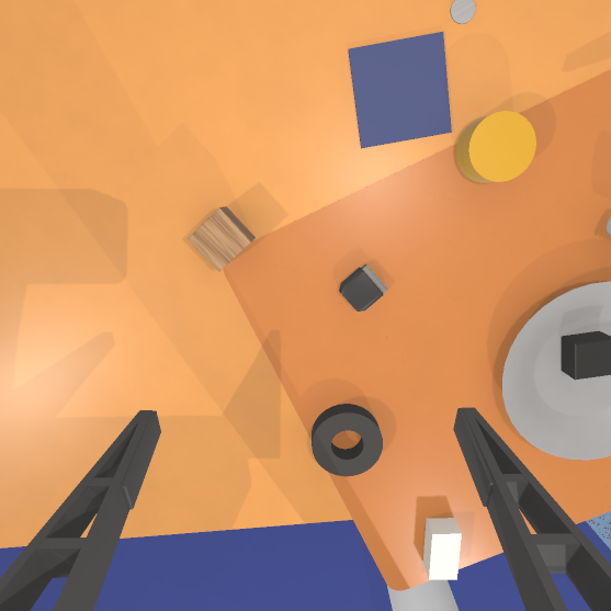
### What's the depth of the cylinder at pixel (496, 147) in this frame?
Roughly 14.2 inches.

### i need the depth for the plug at pixel (362, 289)
Roughly 16.1 inches.

### how far away is the coin at pixel (462, 10) from the camera in this shot
Roughly 14.3 inches.

